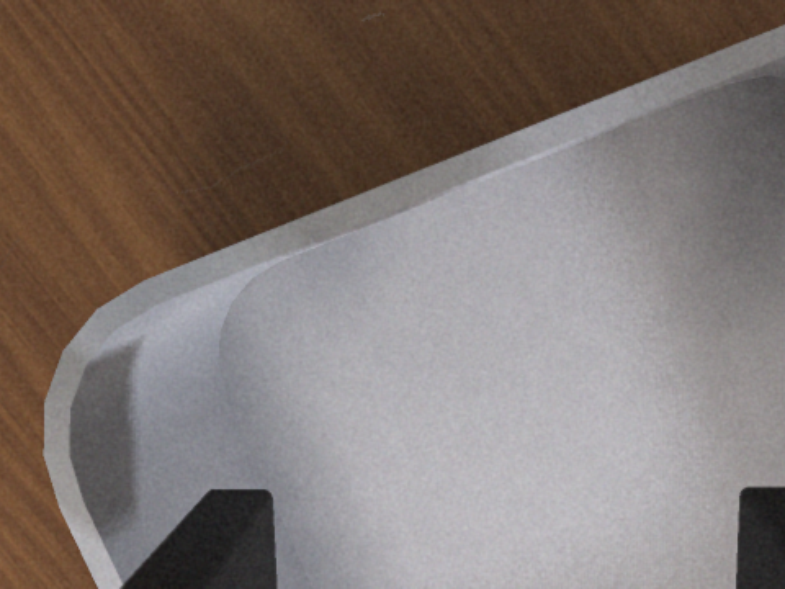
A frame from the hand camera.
**Is the surface at [8, 377] right of the gripper or left of it?**
left

**For the tool to point directly at the surface at [30, 565], does it move up or down in the camera picture?**
down

**Need the left-right offset of the surface at [30, 565] wrt the fingertips.**
11 centimetres to the left

